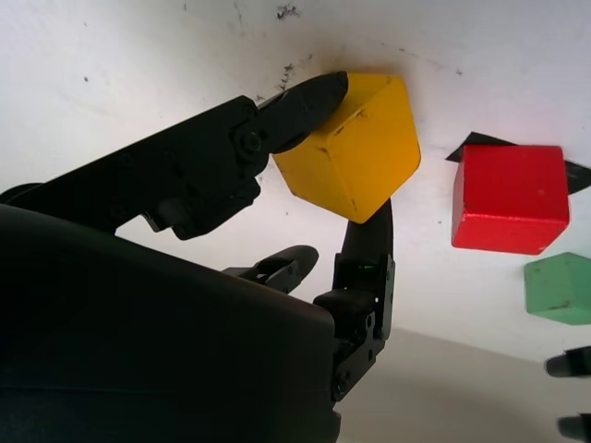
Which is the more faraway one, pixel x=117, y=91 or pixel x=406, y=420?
Pixel x=406, y=420
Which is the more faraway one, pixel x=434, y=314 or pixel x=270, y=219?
Pixel x=434, y=314
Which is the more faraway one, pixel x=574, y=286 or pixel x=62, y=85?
Pixel x=574, y=286
